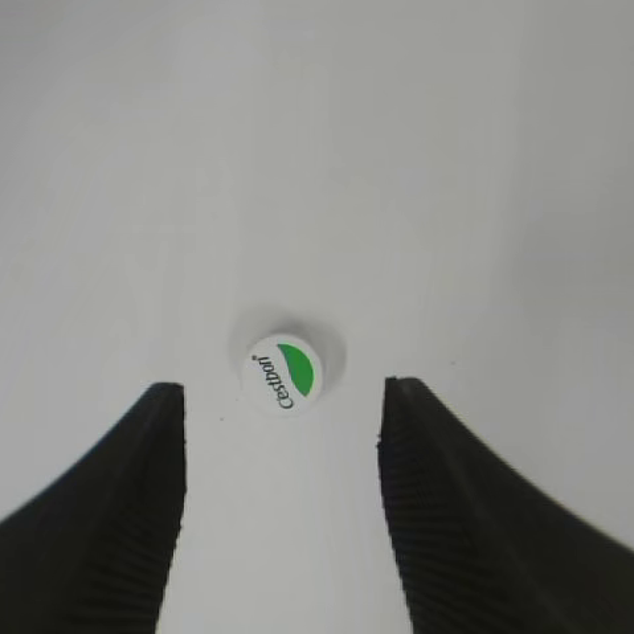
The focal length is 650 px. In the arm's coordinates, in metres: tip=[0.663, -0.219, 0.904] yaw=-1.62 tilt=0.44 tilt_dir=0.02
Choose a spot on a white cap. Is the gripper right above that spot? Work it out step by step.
White cap: pixel (281, 368)
Spot straight below the gripper: (289, 370)
Error right in the image: about -0.002 m
Error up in the image: about 0.000 m
Image right, in the arm's axes = (cos(yaw), sin(yaw)) = (cos(-1.62), sin(-1.62)) = (-0.049, -0.999)
Image up, in the arm's axes = (-sin(yaw), cos(yaw)) = (0.999, -0.049)
Move = error right * image right + error up * image up = -0.002 * (-0.049, -0.999) + 0.000 * (0.999, -0.049) = (0.000, 0.002) m
New position = tip + move = (0.663, -0.219) + (0.000, 0.002) = (0.663, -0.217) m
Length of the move = sqrt(0.000^2 + 0.002^2) = 0.002 m
Lined up (within 0.02 m)? 0.002 < 0.02, so yes
